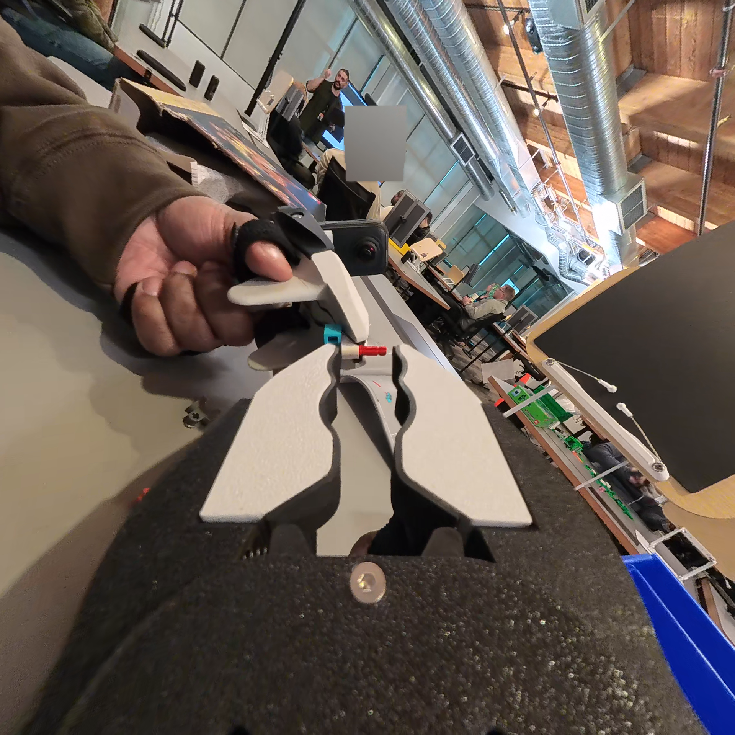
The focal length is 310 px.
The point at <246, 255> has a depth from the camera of 6 inches.
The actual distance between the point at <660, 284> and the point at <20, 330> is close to 29 inches.
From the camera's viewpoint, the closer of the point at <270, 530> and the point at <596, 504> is the point at <270, 530>.
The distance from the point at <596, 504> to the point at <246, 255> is 67 inches.
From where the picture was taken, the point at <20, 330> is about 6 inches away.
